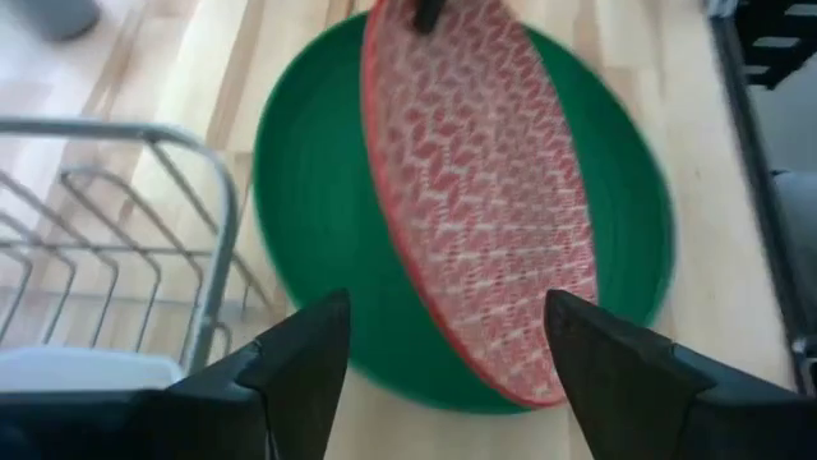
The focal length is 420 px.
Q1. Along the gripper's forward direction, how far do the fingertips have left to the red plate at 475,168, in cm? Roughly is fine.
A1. 9 cm along the approach axis.

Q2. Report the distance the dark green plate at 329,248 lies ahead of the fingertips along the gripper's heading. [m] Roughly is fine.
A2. Something like 0.13 m.

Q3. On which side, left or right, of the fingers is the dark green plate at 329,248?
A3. Hmm, left.

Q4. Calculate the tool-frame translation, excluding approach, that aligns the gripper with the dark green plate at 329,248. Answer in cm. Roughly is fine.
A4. Go 6 cm left and 4 cm down.

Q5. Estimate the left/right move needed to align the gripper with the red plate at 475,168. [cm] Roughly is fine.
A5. I'd say 2 cm right.

